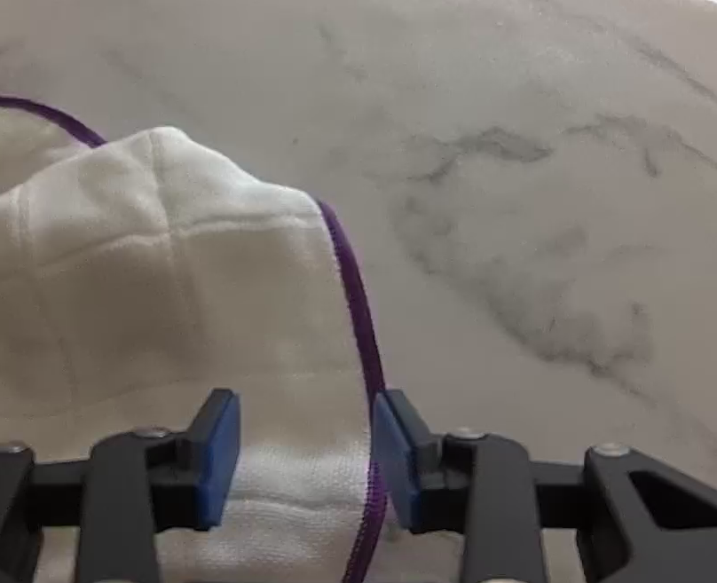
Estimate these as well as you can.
In terms of distance from the camera, does the spot at (66, 516) exceed the spot at (514, 299)?
no
i need the depth for the spot at (578, 414)
Measure in millimetres. Reply in plain English.
Roughly 211 millimeters from the viewpoint.
Let me know the depth of the spot at (200, 308). Measure in millimetres. Reply in plain English.
About 194 millimeters.
